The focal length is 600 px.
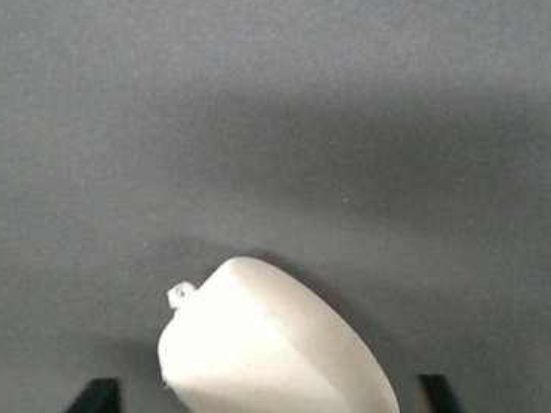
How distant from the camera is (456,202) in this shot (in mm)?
168

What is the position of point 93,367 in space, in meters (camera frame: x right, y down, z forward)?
(-0.058, 0.052, 0.196)

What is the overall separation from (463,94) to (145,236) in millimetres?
100

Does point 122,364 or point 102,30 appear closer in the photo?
point 102,30

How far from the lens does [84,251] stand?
0.18 m

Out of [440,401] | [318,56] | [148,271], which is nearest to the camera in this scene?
[440,401]

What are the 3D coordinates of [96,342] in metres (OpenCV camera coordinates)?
(-0.056, 0.043, 0.193)

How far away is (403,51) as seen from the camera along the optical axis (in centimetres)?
15.7

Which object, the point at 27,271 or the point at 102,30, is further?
the point at 27,271

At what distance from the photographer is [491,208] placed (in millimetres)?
167

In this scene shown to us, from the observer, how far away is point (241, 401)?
0.15m

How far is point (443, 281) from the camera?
0.575ft

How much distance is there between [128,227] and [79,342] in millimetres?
44

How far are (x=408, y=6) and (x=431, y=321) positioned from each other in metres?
0.09

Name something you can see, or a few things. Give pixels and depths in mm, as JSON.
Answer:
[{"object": "bun", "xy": [273, 399], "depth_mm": 146}]

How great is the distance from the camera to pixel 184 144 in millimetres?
170

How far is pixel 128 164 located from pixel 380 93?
74mm

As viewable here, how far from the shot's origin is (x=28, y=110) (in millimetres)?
171
